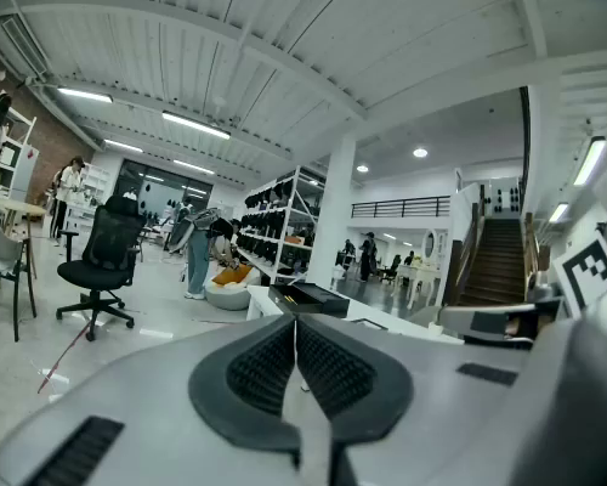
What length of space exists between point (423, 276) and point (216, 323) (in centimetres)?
343.2

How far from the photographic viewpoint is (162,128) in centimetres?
314.4

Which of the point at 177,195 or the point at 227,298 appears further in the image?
the point at 177,195

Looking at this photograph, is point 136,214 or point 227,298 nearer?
point 136,214

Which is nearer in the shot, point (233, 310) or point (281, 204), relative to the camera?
point (233, 310)

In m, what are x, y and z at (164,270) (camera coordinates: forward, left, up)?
(2.985, 2.644, -0.581)

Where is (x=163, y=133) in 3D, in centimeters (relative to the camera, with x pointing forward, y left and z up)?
(336.3, 351.4, 269.1)

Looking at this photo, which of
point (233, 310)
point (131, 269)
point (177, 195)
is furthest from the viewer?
point (177, 195)

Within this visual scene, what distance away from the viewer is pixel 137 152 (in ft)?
12.362

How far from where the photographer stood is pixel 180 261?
156.99 inches

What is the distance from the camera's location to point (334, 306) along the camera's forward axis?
0.706m

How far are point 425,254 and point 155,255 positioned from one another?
20.428ft

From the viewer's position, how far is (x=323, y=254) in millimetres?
2326

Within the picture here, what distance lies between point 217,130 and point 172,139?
2.418 meters

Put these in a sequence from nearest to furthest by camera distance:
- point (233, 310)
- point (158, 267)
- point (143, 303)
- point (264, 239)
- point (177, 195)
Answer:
point (143, 303) → point (233, 310) → point (264, 239) → point (158, 267) → point (177, 195)

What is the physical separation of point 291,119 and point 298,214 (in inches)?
63.75

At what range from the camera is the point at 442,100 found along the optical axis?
1.291 meters

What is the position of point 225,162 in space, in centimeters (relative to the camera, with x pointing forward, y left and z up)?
(476.3, 229.7, 234.8)

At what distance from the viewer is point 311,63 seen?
1462 mm

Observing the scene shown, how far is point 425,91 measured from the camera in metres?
1.393

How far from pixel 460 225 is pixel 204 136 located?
5734 mm

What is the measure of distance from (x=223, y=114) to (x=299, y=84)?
1617 millimetres

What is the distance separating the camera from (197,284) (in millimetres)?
2298
